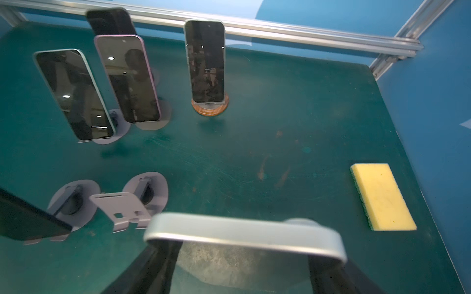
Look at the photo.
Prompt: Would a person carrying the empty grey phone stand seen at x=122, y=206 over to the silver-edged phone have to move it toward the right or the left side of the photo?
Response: right

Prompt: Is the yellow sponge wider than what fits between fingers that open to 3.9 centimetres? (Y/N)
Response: Y

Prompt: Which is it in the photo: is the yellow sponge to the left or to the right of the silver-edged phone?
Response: right

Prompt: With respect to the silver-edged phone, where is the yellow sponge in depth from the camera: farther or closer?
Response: farther

